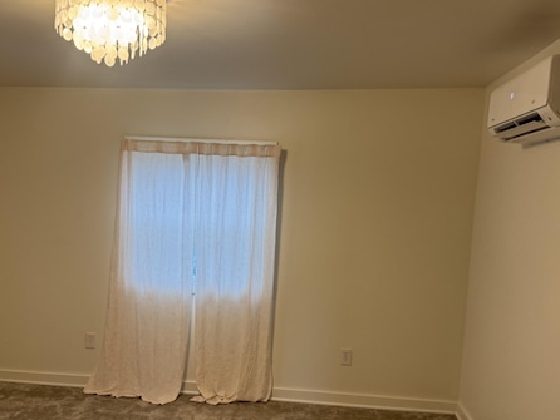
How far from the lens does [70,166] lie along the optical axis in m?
3.66

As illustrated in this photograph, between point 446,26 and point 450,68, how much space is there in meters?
0.77

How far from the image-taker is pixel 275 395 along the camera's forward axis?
3598mm

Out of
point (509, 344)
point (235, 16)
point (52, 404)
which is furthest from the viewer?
point (52, 404)

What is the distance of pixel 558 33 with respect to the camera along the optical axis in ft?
7.62

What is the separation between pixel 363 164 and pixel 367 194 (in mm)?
216

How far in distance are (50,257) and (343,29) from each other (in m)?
2.74

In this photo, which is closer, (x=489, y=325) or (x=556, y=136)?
(x=556, y=136)

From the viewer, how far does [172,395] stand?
3.48 m

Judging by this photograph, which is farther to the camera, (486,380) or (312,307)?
(312,307)

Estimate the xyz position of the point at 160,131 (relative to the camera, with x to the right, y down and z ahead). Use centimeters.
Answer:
(-90, -59, 364)

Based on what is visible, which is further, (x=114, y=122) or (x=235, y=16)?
(x=114, y=122)

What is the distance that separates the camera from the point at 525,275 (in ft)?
8.47

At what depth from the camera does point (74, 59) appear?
286cm

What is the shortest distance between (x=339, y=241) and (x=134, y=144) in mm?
1635

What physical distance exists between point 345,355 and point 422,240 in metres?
1.00

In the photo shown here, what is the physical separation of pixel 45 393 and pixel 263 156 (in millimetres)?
2382

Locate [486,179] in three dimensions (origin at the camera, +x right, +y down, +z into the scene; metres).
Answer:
(1.34, -0.19, 3.32)

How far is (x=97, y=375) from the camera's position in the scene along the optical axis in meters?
3.55

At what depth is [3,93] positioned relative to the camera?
12.0ft

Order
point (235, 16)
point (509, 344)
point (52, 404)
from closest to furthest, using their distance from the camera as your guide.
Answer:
point (235, 16)
point (509, 344)
point (52, 404)

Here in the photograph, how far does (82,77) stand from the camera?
3.30 meters

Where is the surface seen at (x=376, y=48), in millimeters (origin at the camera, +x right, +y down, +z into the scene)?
(480, -815, 2571)
